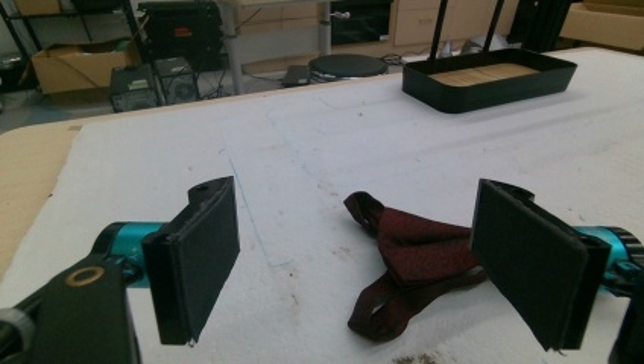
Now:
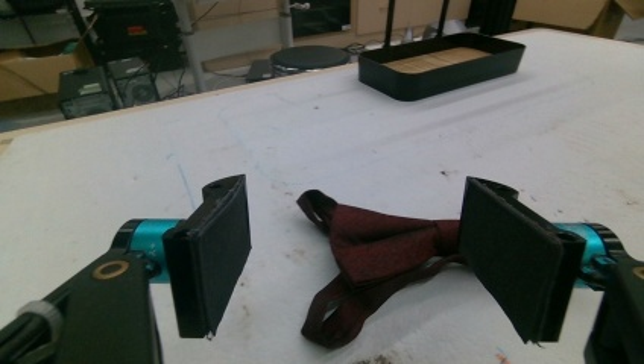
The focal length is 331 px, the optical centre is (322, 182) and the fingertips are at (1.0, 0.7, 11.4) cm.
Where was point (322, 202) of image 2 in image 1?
[369, 204]
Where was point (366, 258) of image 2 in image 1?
[415, 260]
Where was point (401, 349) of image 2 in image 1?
[445, 350]
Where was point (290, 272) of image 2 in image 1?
[337, 267]
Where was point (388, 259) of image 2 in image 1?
[436, 262]
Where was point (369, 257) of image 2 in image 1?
[418, 259]
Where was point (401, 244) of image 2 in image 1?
[449, 250]
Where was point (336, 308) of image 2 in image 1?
[383, 305]
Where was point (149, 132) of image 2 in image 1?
[202, 127]
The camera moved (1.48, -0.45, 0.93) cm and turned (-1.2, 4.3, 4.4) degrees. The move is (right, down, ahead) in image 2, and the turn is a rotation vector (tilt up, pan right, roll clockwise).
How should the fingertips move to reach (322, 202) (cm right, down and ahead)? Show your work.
In image 1: (369, 204)
Lens distortion: small
Without the rotation = (369, 204) rotated by (1.2, -4.3, -4.4) degrees = (345, 194)
Parallax in x = 345 − 322 = 23 px
Pixels from centre = 345 − 322 = 23 px
Depth = (focal length × move right − pixels from centre × move ahead) / parallax = (331 × 1.48 − 23 × 0.93) / 23 = (489.88 − 21.39) / 23 = 468.49 / 23 = 20.4 cm
Right of the camera = (x − centre x) × depth / focal length = (322 − 322) × 20.4 / 331 = 0.0 cm
Down from the camera = (y − centre y) × depth / focal length = (202 − 182) × 20.4 / 331 = 1.2 cm
Offset = (right, down, depth) − fingertips = (0.0, 1.2, 20.4) − (1.0, 0.7, 11.4) = (-1.0, 0.5, 9.0) cm
Would the fingertips close on that exact spot? no
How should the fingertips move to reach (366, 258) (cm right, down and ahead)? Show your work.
In image 1: (415, 260)
Lens distortion: small
Without the rotation = (415, 260) rotated by (1.2, -4.3, -4.4) degrees = (394, 245)
Parallax in x = 394 − 366 = 28 px
Pixels from centre = 394 − 322 = 72 px
Depth = (focal length × move right − pixels from centre × move ahead) / parallax = (331 × 1.48 − 72 × 0.93) / 28 = (489.88 − 66.96) / 28 = 422.92 / 28 = 15.1 cm
Right of the camera = (x − centre x) × depth / focal length = (366 − 322) × 15.1 / 331 = 2.0 cm
Down from the camera = (y − centre y) × depth / focal length = (258 − 182) × 15.1 / 331 = 3.5 cm
Offset = (right, down, depth) − fingertips = (2.0, 3.5, 15.1) − (1.0, 0.7, 11.4) = (1.0, 2.8, 3.7) cm
Would the fingertips close on that exact spot? no
